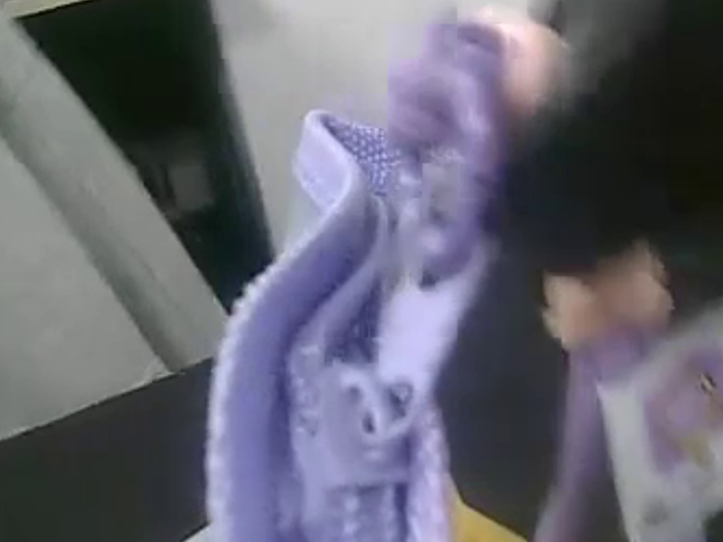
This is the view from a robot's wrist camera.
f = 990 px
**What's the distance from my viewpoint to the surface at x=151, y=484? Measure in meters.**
Close to 0.381 m.

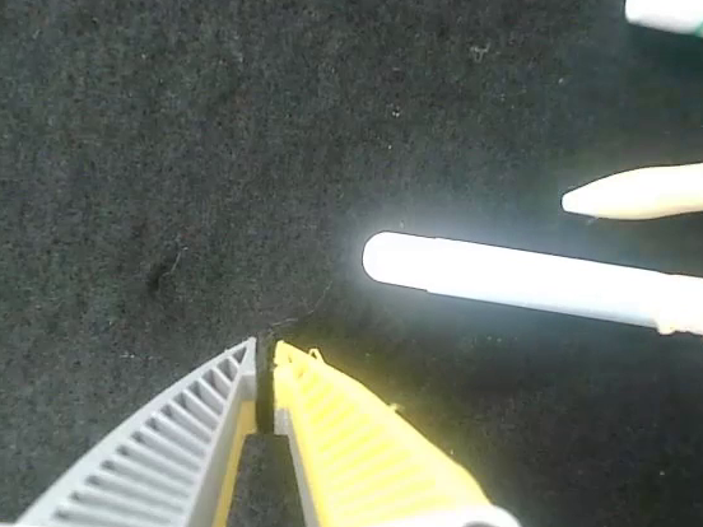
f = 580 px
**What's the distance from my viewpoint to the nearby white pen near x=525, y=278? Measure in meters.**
Close to 0.139 m.

